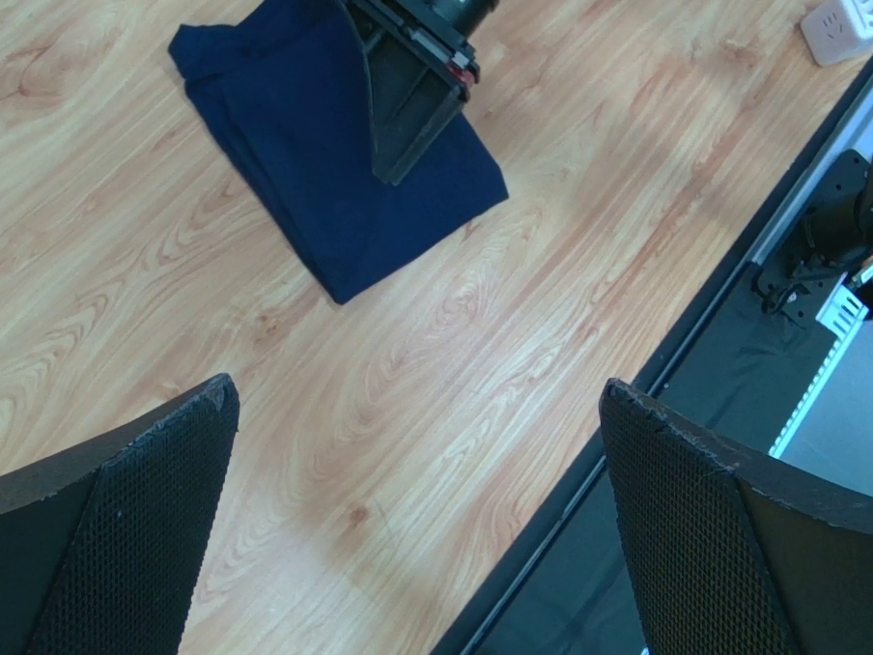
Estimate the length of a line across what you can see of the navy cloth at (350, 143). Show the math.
True size ≈ 26.0 cm
Edges: (255, 12), (426, 249)
Size in the image = √((426 - 255)² + (249 - 12)²) = 292 px
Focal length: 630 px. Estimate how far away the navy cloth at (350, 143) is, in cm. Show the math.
Distance from the camera = focal length · true size / size in the image = 630 · 26.0 / 292 = 56.1 cm
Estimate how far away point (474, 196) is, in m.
0.564
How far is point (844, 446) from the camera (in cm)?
59.6
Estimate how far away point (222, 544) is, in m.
0.484
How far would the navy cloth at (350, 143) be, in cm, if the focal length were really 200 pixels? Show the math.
Distance from the camera = focal length · true size / size in the image = 200 · 26.0 / 292 = 17.8 cm
